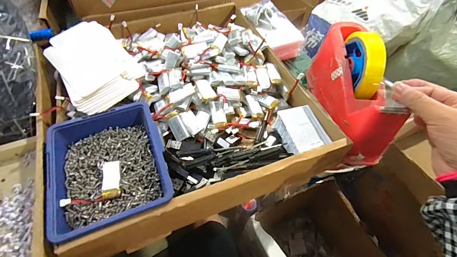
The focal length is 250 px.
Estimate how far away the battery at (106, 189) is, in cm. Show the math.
Opposite edges: (59, 201), (120, 189)
Physical size ≈ 7.1 cm
Apparent size = √((120 - 59)² + (201 - 189)²) = 62 px
Distance = focal length × physical size / apparent size = 250 × 7.1 / 62 = 28.6 cm
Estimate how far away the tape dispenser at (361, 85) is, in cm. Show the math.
Opposite edges: (330, 26), (380, 159)
Physical size ≈ 19.9 cm
Apparent size = √((380 - 330)² + (159 - 26)²) = 142 px
Distance = focal length × physical size / apparent size = 250 × 19.9 / 142 = 35.0 cm
